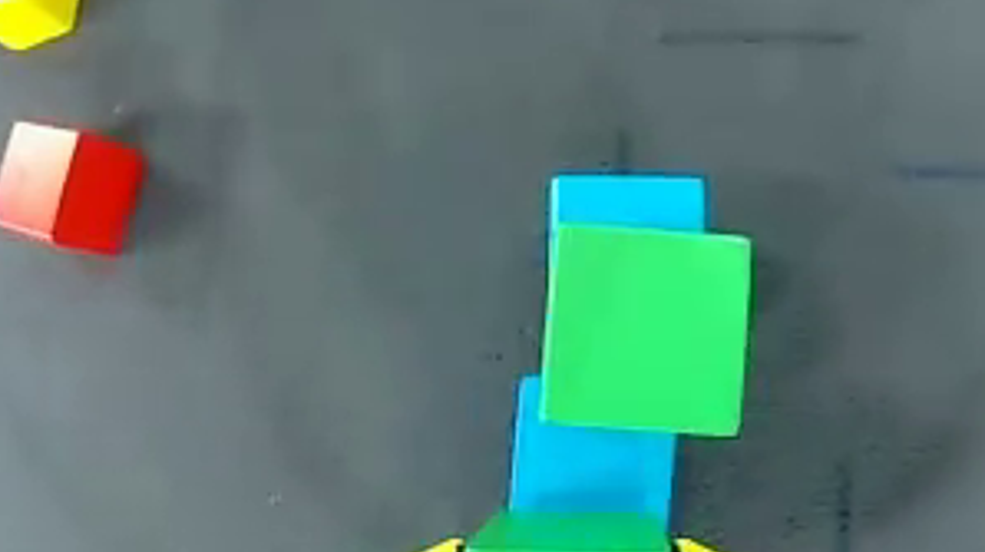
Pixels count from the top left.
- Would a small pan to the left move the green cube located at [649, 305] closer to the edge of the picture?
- Yes.
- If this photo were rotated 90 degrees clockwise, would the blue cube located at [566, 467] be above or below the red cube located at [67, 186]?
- Below.
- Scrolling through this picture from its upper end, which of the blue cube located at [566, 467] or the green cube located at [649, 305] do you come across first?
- The green cube.
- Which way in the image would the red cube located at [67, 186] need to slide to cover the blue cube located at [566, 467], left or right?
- Right.
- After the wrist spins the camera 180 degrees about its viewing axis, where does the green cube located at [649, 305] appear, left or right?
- Left.
